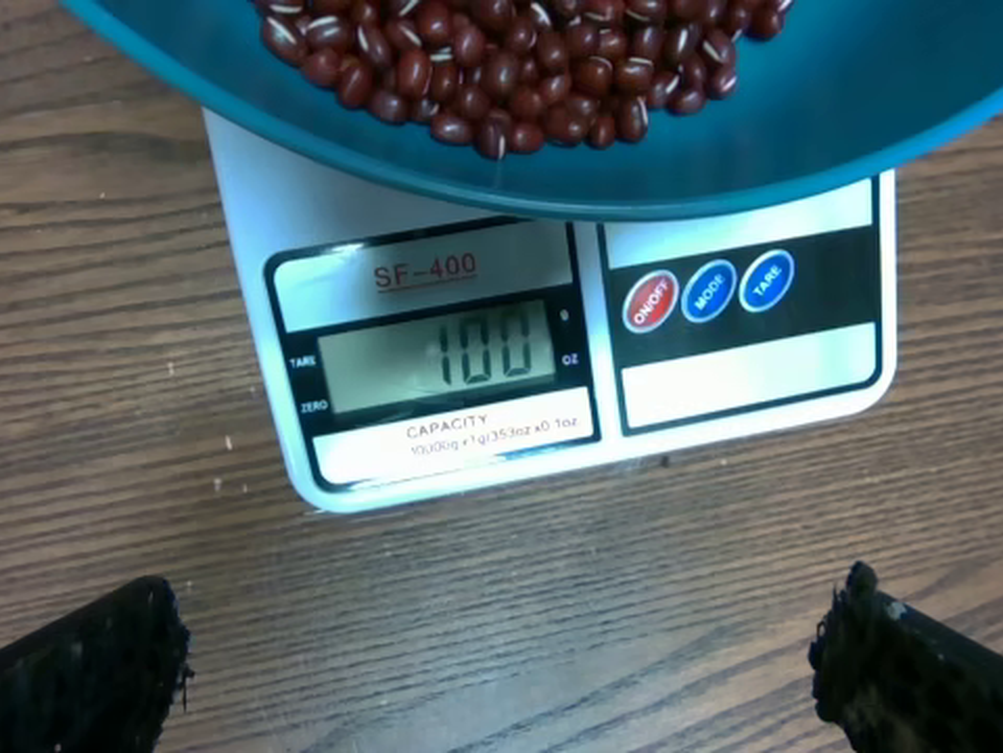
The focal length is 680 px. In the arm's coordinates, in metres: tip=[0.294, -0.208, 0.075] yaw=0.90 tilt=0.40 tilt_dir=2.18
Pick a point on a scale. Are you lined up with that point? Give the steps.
Scale: pixel (498, 348)
Where the gripper would land: (478, 495)
Offset right in the picture ≈ 0.005 m
Offset up in the picture ≈ 0.036 m
Picture right, in the arm's axes = (cos(yaw), sin(yaw)) = (cos(0.90), sin(0.90)) = (0.622, 0.783)
Picture up, in the arm's axes = (-sin(yaw), cos(yaw)) = (-0.783, 0.622)
Move = offset right * picture right + offset up * picture up = 0.005 * (0.622, 0.783) + 0.036 * (-0.783, 0.622) = (-0.025, 0.026) m
New position = tip + move = (0.294, -0.208) + (-0.025, 0.026) = (0.269, -0.182) m
Length of the move = sqrt((-0.025)^2 + 0.026^2) = 0.036 m
Lined up (within 0.02 m)? 0.036 >= 0.02, so no
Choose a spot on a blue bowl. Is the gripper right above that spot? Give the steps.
Blue bowl: pixel (874, 82)
Where the gripper would land: (478, 495)
Offset right in the picture ≈ 0.054 m
Offset up in the picture ≈ 0.078 m
Picture right, in the arm's axes = (cos(yaw), sin(yaw)) = (cos(0.90), sin(0.90)) = (0.622, 0.783)
Picture up, in the arm's axes = (-sin(yaw), cos(yaw)) = (-0.783, 0.622)
Move = offset right * picture right + offset up * picture up = 0.054 * (0.622, 0.783) + 0.078 * (-0.783, 0.622) = (-0.027, 0.091) m
New position = tip + move = (0.294, -0.208) + (-0.027, 0.091) = (0.267, -0.117) m
Length of the move = sqrt((-0.027)^2 + 0.091^2) = 0.095 m
Lined up (within 0.02 m)? 0.095 >= 0.02, so no
